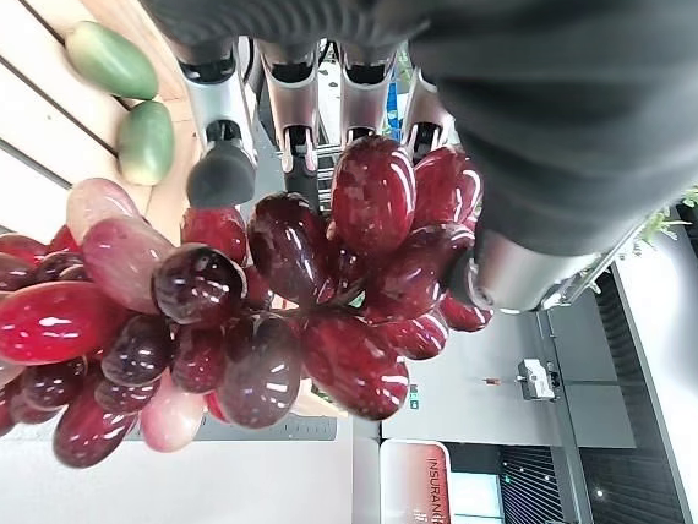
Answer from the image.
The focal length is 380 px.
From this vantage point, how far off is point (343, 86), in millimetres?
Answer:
Around 144 mm.
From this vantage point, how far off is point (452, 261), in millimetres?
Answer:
Around 98 mm.
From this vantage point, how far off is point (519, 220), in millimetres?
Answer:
Around 71 mm.
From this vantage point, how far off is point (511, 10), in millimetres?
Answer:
Around 49 mm.
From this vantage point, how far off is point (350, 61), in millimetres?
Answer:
Around 129 mm.
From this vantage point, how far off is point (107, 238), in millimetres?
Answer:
Around 103 mm.
